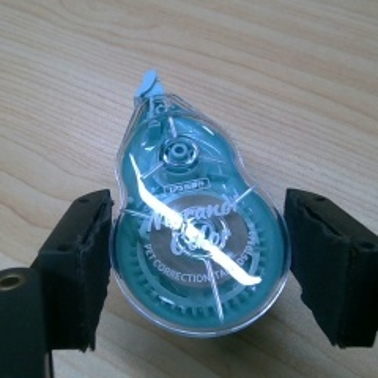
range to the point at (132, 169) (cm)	9
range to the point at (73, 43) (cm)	19
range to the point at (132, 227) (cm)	8
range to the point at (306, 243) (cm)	9
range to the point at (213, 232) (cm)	8
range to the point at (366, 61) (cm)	17
